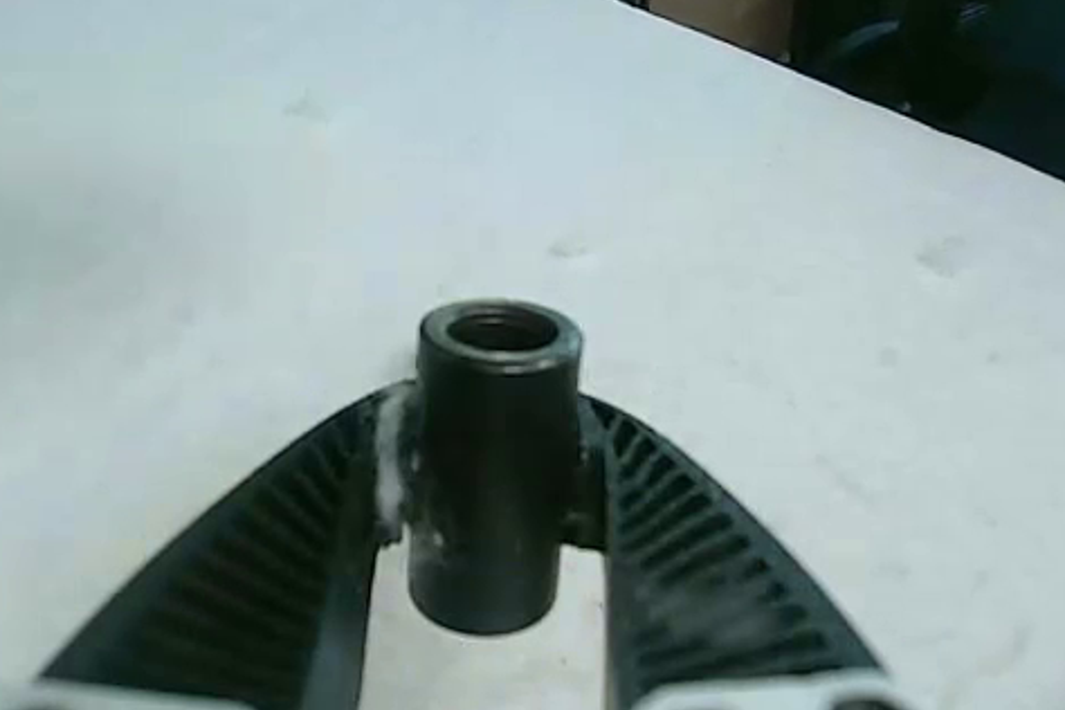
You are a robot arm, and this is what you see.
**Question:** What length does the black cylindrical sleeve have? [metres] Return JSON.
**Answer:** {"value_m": 0.042}

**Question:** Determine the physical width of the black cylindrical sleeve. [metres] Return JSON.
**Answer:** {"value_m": 0.019}

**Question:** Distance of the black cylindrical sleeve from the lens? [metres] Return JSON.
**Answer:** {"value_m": 0.120}

